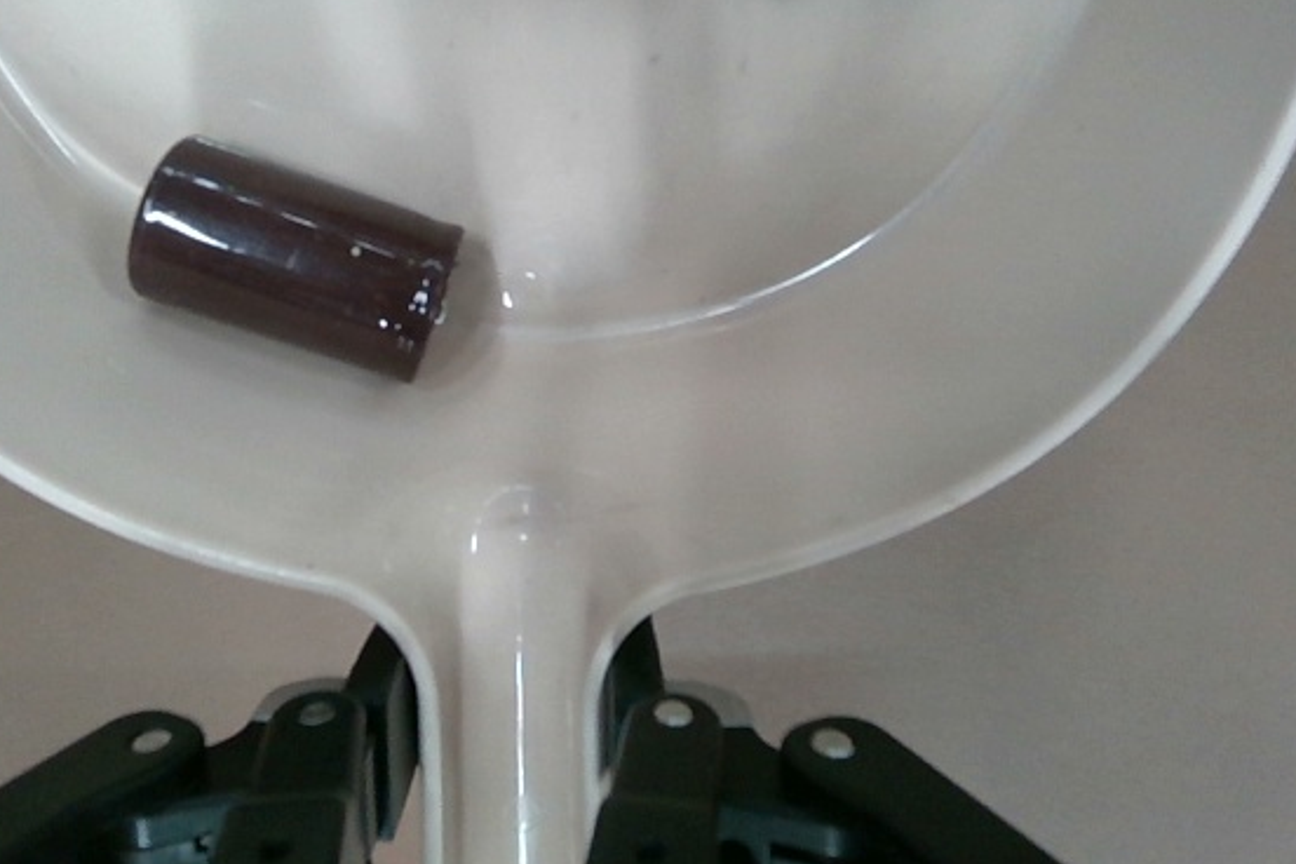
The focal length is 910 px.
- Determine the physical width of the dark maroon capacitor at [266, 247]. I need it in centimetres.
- about 2.9 centimetres
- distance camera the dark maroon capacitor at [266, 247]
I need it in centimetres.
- about 15.9 centimetres
